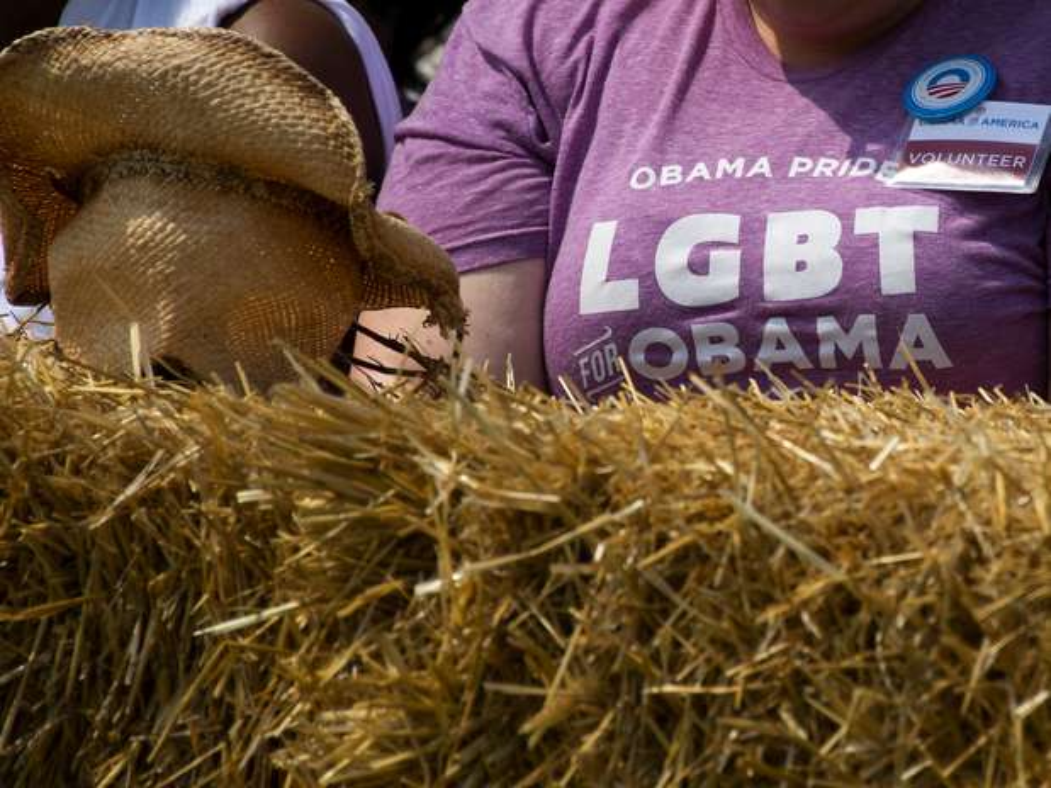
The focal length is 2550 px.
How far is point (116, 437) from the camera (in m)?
1.194
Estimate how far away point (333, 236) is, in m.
1.327
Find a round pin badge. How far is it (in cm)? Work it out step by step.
Pixel: (951, 89)
Endpoints: (905, 107), (995, 70)
Apparent span = √((995 − 905)² + (107 − 70)²) = 97 px
Real span ≈ 5.7 cm
Distance from the camera = focal length × real span / apparent span = 2550 × 5.7 / 97 = 149.8 cm
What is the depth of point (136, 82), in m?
1.296
